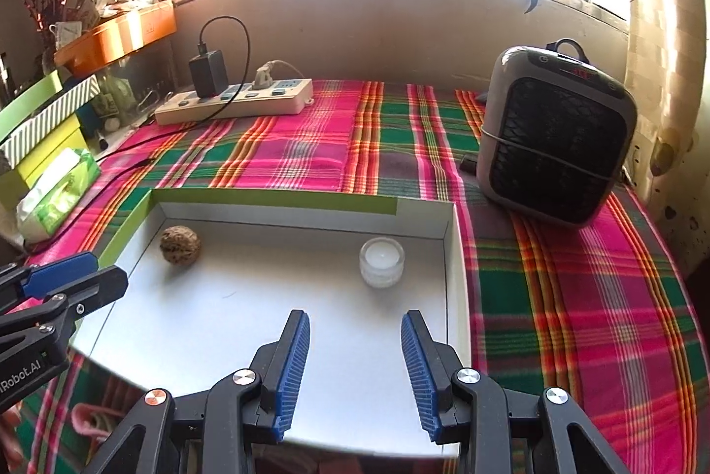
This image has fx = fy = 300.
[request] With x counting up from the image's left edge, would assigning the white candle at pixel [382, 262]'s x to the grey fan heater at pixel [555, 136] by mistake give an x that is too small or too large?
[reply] too small
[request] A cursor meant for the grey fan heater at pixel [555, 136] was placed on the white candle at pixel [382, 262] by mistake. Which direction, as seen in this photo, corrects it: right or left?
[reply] right
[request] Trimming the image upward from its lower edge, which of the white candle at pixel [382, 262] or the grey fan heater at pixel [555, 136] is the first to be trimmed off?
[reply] the white candle
